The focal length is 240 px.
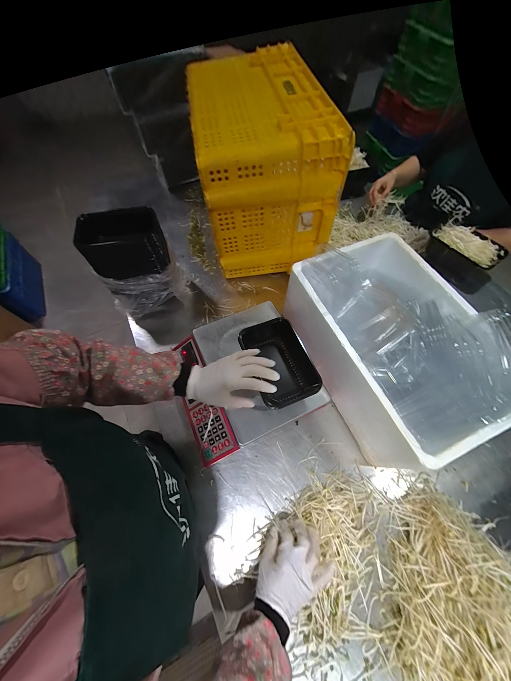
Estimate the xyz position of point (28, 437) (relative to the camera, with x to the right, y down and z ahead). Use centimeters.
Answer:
(-21.1, 9.0, 21.9)

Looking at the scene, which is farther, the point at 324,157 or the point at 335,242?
the point at 335,242

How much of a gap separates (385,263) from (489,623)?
2.378ft

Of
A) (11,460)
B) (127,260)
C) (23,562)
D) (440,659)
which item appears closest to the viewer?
(23,562)

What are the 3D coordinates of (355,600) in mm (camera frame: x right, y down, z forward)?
(188, 488, 443)

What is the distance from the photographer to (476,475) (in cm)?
55.0

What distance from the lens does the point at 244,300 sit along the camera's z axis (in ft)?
2.531

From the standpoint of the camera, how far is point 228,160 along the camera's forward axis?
18.96 inches

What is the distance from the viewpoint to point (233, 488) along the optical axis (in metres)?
0.527

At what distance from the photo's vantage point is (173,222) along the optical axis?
914 mm

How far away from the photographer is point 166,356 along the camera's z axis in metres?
0.434

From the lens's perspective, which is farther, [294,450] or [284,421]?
[294,450]

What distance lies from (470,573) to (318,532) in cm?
25.1

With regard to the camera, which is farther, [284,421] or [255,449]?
[255,449]

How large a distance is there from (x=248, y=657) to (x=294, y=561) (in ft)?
0.410

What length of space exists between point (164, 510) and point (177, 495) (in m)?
0.044

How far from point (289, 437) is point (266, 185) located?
1.925ft

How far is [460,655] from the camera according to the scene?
37.2 centimetres

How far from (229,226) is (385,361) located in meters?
0.502

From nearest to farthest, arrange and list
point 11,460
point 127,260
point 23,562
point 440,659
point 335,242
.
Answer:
point 23,562, point 11,460, point 440,659, point 127,260, point 335,242

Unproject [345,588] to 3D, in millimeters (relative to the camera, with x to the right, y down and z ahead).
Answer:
(171, 472, 449)

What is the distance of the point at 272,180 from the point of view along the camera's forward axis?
0.521 m

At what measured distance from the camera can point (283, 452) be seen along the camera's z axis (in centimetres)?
56.0
